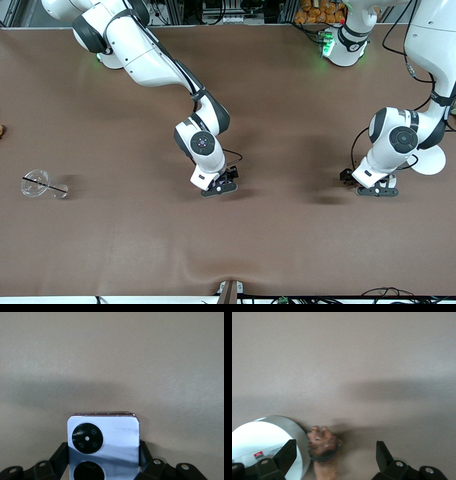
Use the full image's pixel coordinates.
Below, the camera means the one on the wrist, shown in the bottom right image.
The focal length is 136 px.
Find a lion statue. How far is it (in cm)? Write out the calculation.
Position in the image: (323, 446)
Edge pixels: (308, 452), (338, 452)
Size in pixels = 338 - 308 = 30 px
Real size: about 3.2 cm
Distance from the camera = focal length * real size / size in pixels = 136 * 3.2 / 30 = 14.5 cm
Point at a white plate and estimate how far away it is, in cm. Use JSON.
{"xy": [270, 441], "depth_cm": 18.4}
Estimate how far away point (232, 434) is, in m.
0.183
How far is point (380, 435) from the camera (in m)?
0.202
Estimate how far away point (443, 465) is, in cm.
19.8
